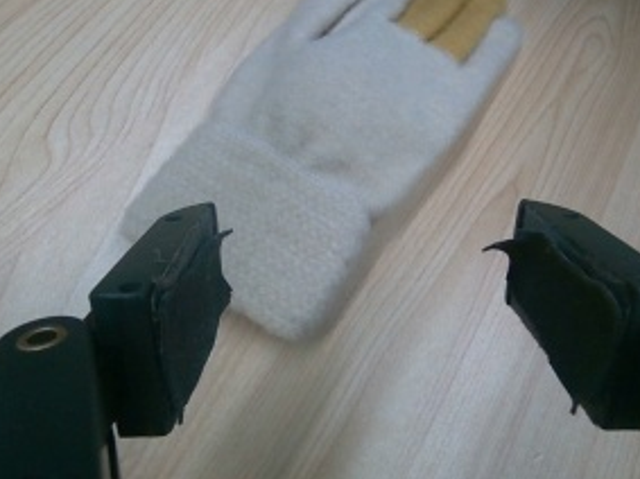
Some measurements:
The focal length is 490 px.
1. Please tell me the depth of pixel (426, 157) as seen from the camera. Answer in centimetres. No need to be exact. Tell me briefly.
The distance from the camera to pixel (426, 157) is 19 centimetres.
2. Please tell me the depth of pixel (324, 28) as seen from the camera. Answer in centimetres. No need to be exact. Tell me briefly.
The distance from the camera to pixel (324, 28) is 21 centimetres.
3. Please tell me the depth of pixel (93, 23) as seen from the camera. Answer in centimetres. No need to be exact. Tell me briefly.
The distance from the camera to pixel (93, 23) is 21 centimetres.
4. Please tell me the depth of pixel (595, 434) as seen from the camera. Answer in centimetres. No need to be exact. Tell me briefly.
The distance from the camera to pixel (595, 434) is 17 centimetres.
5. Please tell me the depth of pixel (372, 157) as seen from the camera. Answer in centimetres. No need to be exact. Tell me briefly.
The distance from the camera to pixel (372, 157) is 18 centimetres.
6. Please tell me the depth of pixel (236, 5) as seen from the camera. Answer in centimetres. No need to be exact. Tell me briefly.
The distance from the camera to pixel (236, 5) is 22 centimetres.
